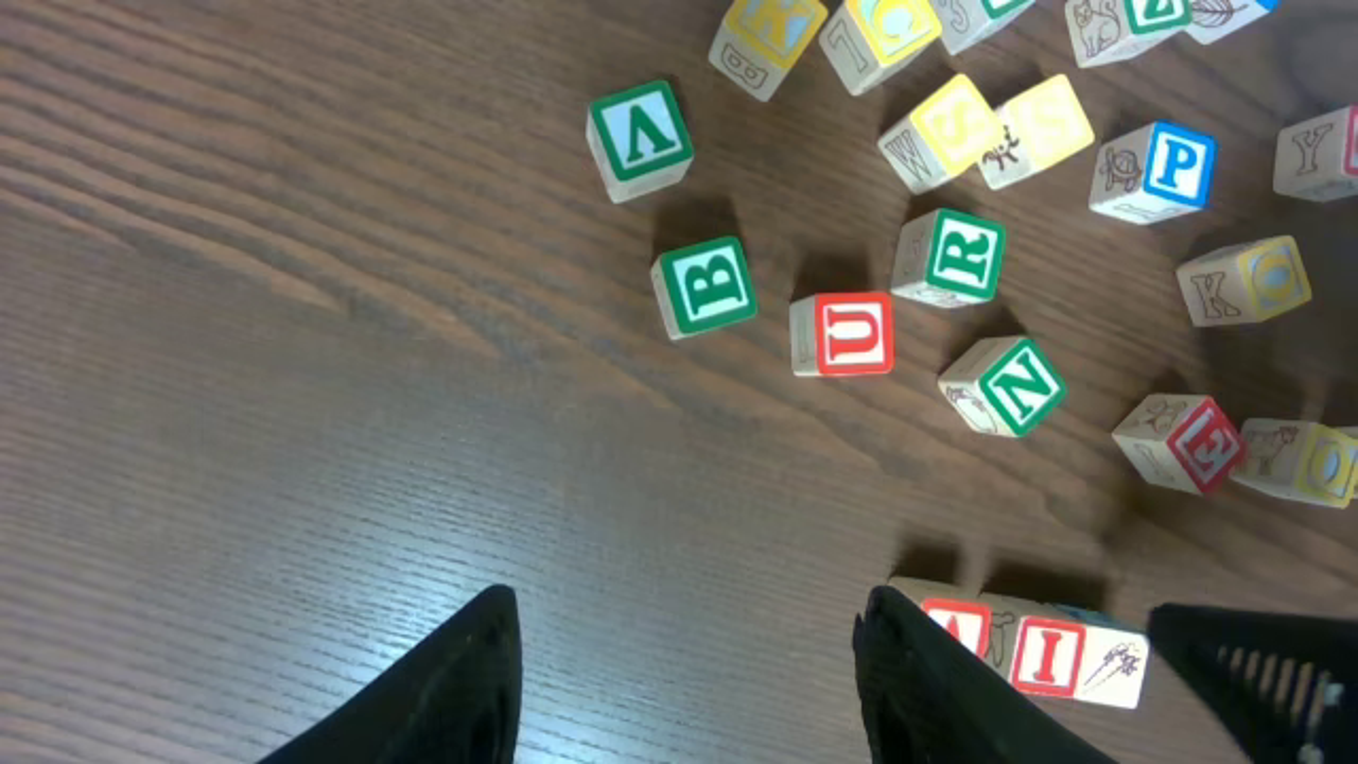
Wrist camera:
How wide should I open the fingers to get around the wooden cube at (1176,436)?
4.0 centimeters
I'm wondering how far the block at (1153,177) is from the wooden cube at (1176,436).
10.5 centimeters
